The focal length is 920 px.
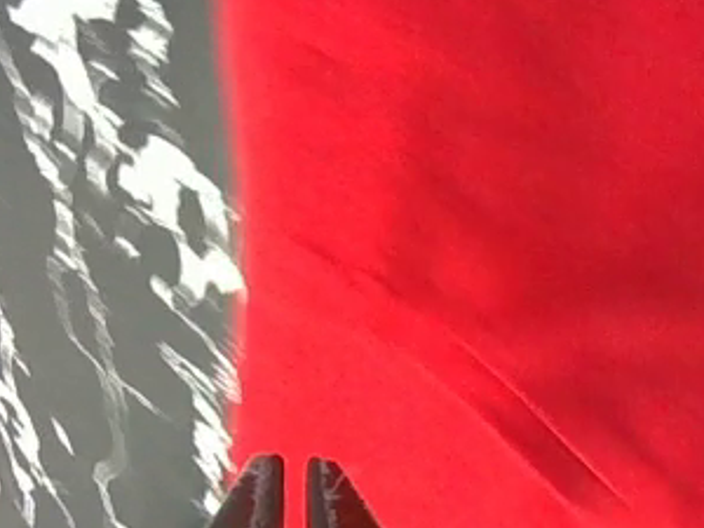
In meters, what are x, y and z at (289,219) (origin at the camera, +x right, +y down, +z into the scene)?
(-0.015, -0.010, 0.220)

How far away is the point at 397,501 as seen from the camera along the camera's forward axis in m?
0.226

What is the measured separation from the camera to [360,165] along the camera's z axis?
8.10 inches

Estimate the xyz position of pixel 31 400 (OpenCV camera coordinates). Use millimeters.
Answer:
(-111, 47, 310)

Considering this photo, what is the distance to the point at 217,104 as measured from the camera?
0.734ft

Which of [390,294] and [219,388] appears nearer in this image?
[390,294]

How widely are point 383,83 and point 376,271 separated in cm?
4.1

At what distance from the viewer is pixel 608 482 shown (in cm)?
19.4

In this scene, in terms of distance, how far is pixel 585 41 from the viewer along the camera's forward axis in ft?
0.566

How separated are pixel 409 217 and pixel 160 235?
8.0 centimetres

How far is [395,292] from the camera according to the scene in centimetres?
20.8

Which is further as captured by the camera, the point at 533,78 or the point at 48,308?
the point at 48,308

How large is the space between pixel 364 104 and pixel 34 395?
0.569 feet

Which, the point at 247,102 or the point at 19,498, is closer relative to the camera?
the point at 247,102

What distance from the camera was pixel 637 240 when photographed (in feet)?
0.578

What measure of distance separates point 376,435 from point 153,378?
8.1 centimetres

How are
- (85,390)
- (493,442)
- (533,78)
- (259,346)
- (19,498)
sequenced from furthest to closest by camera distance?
1. (19,498)
2. (85,390)
3. (259,346)
4. (493,442)
5. (533,78)

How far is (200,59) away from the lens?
0.729 ft

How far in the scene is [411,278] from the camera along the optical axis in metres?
0.204

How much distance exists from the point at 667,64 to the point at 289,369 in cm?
11.6

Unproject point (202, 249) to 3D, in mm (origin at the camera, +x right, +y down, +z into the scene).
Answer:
(-39, -3, 243)

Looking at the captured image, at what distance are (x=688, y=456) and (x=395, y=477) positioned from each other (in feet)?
0.237

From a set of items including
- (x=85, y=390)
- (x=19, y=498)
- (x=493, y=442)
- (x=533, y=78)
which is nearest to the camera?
(x=533, y=78)
